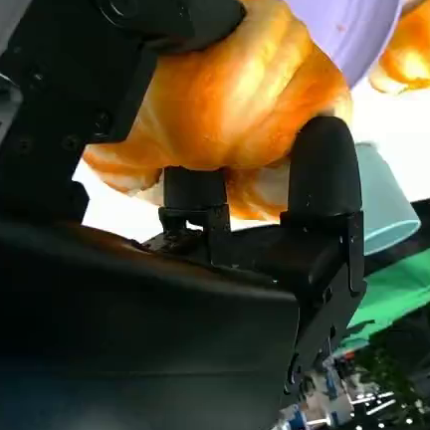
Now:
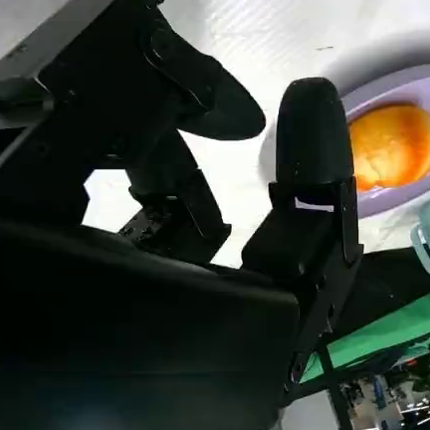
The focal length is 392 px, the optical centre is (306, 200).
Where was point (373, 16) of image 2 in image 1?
out of view
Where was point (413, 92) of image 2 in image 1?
out of view
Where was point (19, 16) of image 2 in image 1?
out of view
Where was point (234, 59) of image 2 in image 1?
out of view
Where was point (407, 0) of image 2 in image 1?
out of view
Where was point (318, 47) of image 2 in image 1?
out of view
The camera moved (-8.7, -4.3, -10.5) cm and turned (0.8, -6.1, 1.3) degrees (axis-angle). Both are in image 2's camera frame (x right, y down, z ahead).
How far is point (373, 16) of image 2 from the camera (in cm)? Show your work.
In image 1: out of view, so can't triangulate
Depth ~ 20.8 cm
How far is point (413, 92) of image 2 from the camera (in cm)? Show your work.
In image 1: out of view, so can't triangulate
Depth ~ 27.2 cm
